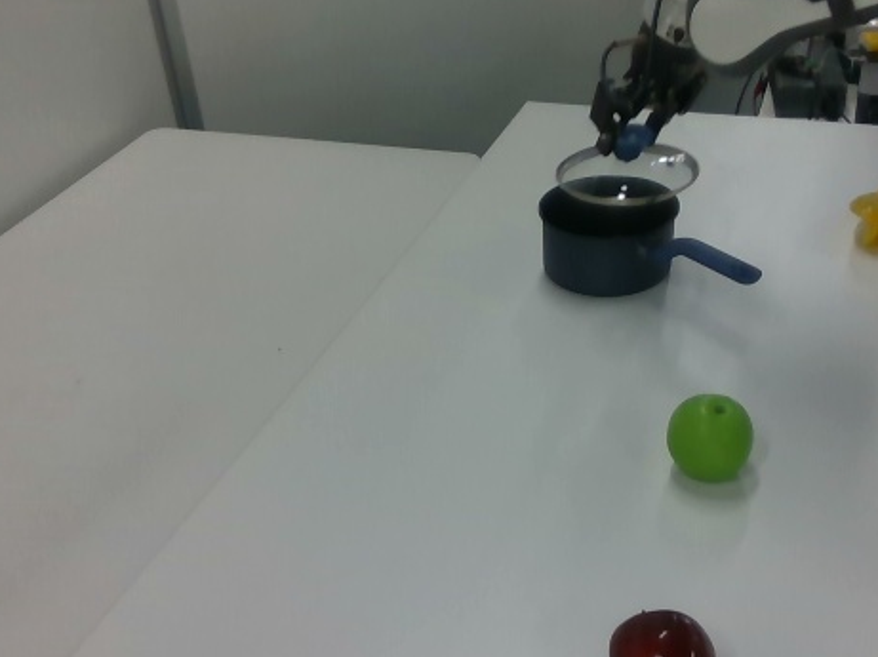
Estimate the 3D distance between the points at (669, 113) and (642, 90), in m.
0.07
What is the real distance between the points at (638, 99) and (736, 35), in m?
0.25
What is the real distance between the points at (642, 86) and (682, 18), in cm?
10.7
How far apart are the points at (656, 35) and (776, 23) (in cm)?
22.9
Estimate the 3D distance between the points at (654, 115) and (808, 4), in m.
0.36
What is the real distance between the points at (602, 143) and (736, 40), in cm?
30.0
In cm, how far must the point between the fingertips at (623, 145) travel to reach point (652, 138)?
3.5
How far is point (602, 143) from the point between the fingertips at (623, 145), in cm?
4.6
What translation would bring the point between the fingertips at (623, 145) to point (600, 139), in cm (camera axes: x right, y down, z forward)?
-3.1, 0.1, -3.4
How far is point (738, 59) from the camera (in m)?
1.07
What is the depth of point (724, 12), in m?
1.05
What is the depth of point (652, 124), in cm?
137.5
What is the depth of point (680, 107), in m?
1.35
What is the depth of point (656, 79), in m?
1.26
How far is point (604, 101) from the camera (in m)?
1.29
